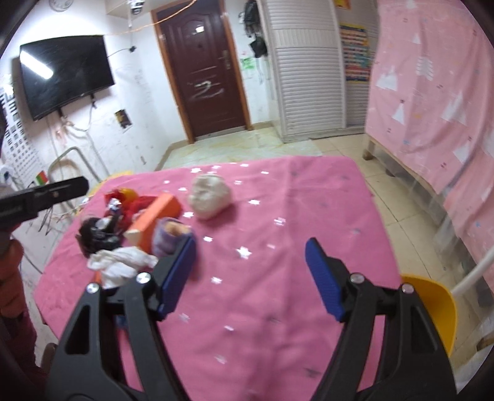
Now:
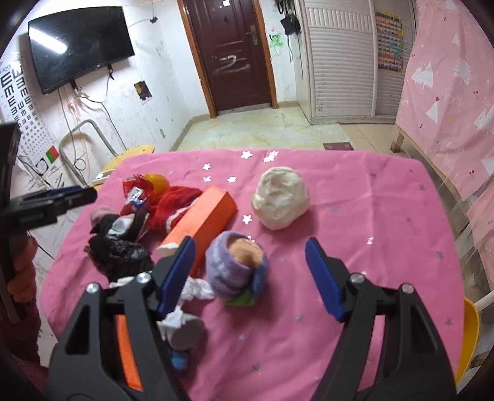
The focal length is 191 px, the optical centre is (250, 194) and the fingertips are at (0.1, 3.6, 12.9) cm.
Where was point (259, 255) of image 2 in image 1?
[184, 230]
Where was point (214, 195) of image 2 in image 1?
[164, 198]
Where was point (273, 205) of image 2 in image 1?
[199, 200]
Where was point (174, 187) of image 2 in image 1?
[141, 196]
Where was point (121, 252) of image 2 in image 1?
[101, 238]
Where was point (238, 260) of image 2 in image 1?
[168, 231]
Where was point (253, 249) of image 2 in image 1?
[180, 226]
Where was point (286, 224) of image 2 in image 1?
[213, 214]
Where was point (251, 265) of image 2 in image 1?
[176, 235]
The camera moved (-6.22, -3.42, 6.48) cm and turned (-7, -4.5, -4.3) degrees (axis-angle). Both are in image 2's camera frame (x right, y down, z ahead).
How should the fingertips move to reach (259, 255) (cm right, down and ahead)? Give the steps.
Same point in image 1: (184, 230)
Lens distortion: too large to triangulate
Depth by eye ~ 12.9 cm
Right of the camera ~ 0.6 cm
Down from the camera ~ 4.3 cm
From the fingertips = (right, down, depth) - fingertips = (0.6, 4.3, 12.9) - (0.1, 3.6, 12.9) = (0.5, 0.7, 0.0) cm
Between the fingers? yes
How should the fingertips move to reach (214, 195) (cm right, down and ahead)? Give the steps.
Same point in image 1: (164, 198)
Lens distortion: too large to triangulate
Depth by eye ~ 19.1 cm
Right of the camera = (x - centre x) * depth / focal length = (214 - 250) * 19.1 / 191 = -3.6 cm
Down from the camera = (y - centre y) * depth / focal length = (195 - 194) * 19.1 / 191 = 0.1 cm
From the fingertips = (right, down, depth) - fingertips = (-3.6, 0.1, 19.1) - (0.1, 3.6, 12.9) = (-3.7, -3.5, 6.2) cm
Between the fingers? no
